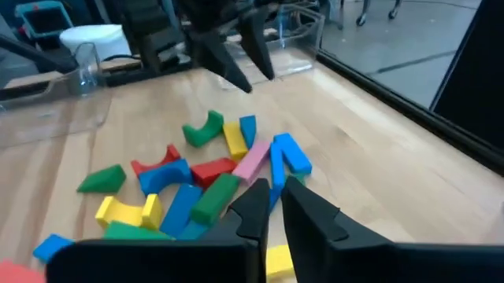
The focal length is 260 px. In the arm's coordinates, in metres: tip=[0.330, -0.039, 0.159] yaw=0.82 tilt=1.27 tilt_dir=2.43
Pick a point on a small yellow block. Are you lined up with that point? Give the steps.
Small yellow block: at (280, 259)
Going straight down, the gripper lands: below the image
Gap right in the image: about -0.006 m
Gap up in the image: about 0.045 m
Image right, in the arm's axes = (cos(yaw), sin(yaw)) = (cos(0.82), sin(0.82)) = (0.682, 0.731)
Image up, in the arm's axes = (-sin(yaw), cos(yaw)) = (-0.731, 0.682)
Move = gap right * image right + gap up * image up = -0.006 * (0.682, 0.731) + 0.045 * (-0.731, 0.682) = (-0.037, 0.026) m
Goal = tip + move = (0.330, -0.039) + (-0.037, 0.026) = (0.293, -0.013) m
Distance to move = sqrt((-0.037)^2 + 0.026^2) = 0.045 m
Lined up (within 0.02 m)? 0.045 >= 0.02, so no
